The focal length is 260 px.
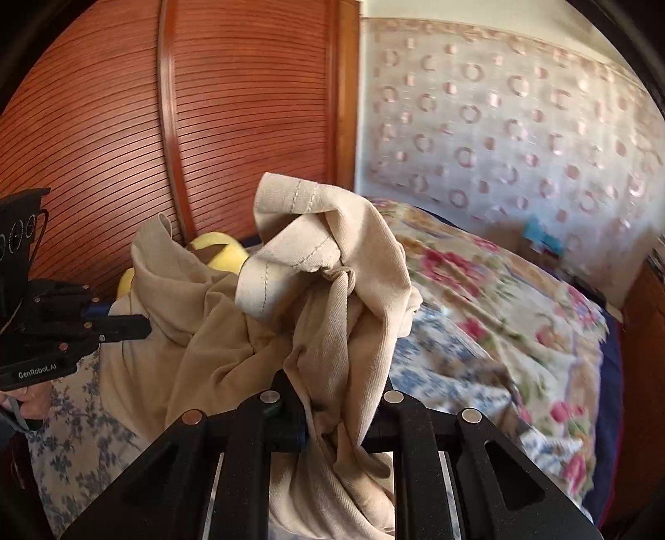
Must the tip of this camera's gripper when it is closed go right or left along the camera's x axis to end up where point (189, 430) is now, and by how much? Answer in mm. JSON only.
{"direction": "left", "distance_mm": 41}

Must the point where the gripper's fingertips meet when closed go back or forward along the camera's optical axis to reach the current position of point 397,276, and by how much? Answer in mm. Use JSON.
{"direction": "back", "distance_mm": 42}

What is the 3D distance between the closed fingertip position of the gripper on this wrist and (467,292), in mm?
707

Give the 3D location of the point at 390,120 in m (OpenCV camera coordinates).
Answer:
(0.463, -1.238, 1.649)

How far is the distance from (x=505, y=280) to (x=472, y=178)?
1.05 meters

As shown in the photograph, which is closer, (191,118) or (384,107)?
(191,118)

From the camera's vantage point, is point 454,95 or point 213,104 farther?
point 454,95

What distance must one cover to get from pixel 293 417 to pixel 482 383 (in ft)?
1.52

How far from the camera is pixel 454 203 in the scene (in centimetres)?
163.7

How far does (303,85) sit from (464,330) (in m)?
0.97

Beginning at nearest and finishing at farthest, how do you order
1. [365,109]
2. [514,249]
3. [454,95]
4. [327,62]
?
[327,62]
[454,95]
[514,249]
[365,109]

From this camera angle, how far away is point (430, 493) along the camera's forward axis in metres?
0.04

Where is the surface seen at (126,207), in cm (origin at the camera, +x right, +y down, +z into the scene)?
(-55.9, -22.0, 54.7)

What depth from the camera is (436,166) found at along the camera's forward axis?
160.2 cm

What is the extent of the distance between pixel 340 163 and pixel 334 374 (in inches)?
47.13

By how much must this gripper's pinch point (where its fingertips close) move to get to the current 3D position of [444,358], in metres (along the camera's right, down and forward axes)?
(0.228, 0.105, 0.338)

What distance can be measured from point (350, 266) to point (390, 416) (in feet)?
0.17

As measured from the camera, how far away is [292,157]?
0.92 m

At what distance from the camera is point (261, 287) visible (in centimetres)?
10.0

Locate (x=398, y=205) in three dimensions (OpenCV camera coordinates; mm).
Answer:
(321, -365, 1132)

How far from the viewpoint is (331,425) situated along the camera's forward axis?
82 millimetres

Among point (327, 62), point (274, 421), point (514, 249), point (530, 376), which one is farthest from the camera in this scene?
point (514, 249)

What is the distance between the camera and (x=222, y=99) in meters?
0.60

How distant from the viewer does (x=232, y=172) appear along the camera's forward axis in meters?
0.76

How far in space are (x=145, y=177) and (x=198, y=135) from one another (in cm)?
19.6

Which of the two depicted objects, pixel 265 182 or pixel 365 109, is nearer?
pixel 265 182

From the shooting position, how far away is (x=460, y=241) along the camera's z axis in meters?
0.94
